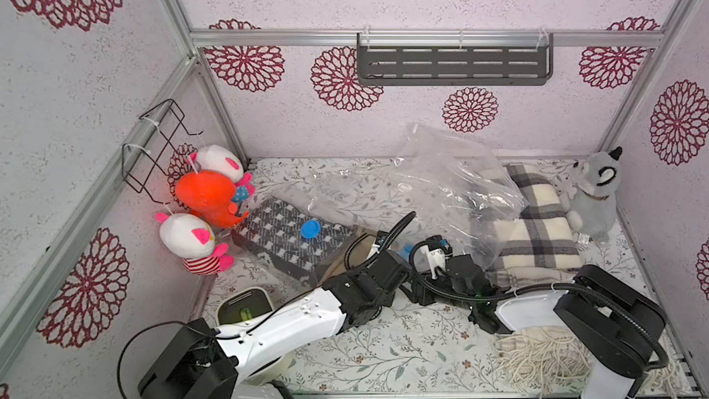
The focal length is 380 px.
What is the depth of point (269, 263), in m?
0.949
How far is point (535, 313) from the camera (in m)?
0.602
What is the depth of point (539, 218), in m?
1.042
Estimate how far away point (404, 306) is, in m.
0.923
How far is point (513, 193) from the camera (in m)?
0.900
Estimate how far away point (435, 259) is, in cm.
82.5
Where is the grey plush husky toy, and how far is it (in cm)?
(585, 207), 98.7 cm
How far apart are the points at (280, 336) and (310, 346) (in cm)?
40.6
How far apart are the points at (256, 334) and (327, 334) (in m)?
0.120
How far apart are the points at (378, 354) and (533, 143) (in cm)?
81.9
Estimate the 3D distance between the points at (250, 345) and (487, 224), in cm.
71.9
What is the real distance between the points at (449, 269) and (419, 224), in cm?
36.0
